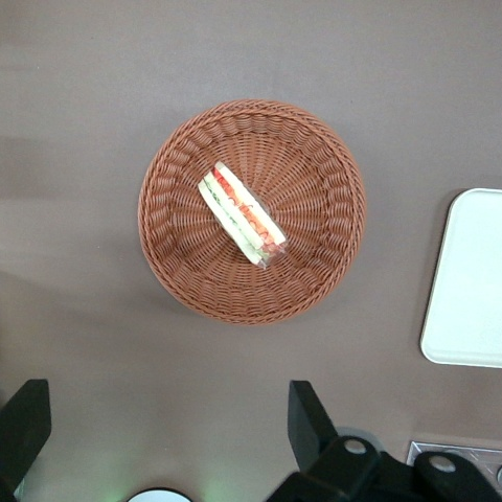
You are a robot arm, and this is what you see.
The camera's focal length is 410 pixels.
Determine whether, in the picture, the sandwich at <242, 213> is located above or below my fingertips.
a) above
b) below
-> a
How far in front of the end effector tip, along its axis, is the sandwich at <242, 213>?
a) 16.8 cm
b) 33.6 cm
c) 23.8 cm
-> b
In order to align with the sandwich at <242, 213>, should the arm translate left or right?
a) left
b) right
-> b
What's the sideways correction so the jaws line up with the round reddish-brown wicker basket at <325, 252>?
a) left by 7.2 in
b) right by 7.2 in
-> b
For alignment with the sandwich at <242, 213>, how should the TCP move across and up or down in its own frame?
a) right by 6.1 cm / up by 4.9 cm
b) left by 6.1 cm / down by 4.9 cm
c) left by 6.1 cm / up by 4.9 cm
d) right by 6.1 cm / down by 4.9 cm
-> a
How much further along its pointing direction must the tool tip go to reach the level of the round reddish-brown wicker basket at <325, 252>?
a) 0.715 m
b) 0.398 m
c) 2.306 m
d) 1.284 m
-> b
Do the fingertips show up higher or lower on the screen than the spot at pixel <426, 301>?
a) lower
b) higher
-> a
